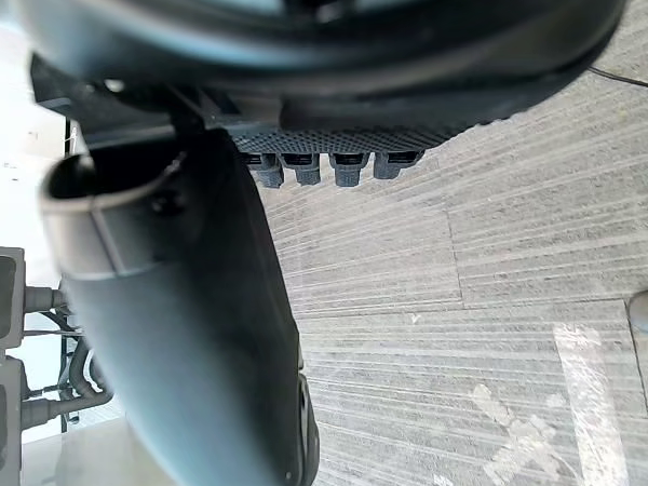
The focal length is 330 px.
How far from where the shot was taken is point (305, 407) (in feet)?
0.279

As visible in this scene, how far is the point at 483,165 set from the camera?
60.9 cm

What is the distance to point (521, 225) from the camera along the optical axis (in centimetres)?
56.8

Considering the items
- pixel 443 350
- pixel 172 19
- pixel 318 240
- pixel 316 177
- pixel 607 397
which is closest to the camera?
pixel 172 19

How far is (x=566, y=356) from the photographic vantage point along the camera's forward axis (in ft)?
1.710

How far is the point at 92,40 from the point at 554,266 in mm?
644

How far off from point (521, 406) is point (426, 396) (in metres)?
0.178

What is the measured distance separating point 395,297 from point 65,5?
73.8cm

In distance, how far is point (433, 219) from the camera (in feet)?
2.215

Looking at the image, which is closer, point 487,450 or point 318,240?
point 487,450

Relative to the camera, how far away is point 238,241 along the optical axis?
5.5cm

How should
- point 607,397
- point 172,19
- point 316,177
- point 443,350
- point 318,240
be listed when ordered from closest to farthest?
1. point 172,19
2. point 316,177
3. point 607,397
4. point 443,350
5. point 318,240

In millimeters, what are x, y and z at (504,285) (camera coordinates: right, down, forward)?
(325, 77, 585)

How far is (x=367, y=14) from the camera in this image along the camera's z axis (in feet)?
0.135

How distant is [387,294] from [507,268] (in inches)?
10.12

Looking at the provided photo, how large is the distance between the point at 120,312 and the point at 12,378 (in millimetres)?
1164

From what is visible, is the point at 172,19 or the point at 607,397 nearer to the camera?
the point at 172,19

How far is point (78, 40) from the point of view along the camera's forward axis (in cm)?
4.2

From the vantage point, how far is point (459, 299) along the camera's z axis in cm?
63.9

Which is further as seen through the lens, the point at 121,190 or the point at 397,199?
the point at 397,199

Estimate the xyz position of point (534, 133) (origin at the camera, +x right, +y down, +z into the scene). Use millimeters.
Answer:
(360, -188, 556)

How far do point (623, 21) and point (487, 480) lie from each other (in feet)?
2.616

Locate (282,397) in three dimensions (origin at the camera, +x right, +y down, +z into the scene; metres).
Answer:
(-0.009, 0.032, 0.068)
